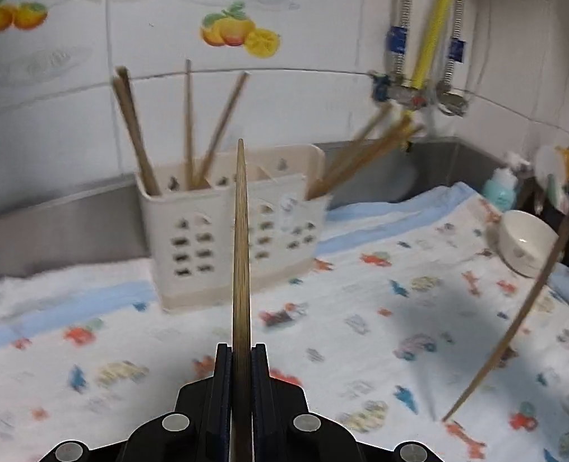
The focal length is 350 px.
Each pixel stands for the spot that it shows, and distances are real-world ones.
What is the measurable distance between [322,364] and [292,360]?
29mm

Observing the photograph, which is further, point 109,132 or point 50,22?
point 109,132

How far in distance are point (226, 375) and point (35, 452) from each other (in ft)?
0.806

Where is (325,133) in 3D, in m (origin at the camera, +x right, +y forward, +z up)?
(0.062, 0.491, 0.143)

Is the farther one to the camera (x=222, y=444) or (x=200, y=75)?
(x=200, y=75)

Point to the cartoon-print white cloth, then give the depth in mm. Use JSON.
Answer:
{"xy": [42, 364], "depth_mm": 258}

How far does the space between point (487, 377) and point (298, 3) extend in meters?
0.482

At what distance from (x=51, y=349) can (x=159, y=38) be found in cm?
34.0

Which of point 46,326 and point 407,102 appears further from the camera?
point 407,102

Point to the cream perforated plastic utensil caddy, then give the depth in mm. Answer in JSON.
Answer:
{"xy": [225, 236], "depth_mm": 318}

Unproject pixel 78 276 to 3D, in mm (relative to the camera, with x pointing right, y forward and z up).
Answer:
(-228, 334, -46)

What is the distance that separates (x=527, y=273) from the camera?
0.458 m

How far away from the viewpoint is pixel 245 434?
99 millimetres

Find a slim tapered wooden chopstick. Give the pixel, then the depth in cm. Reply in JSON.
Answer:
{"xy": [240, 263], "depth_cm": 15.5}

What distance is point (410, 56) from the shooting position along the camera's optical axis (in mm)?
490

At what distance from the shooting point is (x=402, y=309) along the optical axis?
0.385m

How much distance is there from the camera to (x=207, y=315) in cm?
34.7

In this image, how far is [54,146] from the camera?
0.977 feet

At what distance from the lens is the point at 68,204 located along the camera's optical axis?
1.024ft

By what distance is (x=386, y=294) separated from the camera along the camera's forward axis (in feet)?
1.327
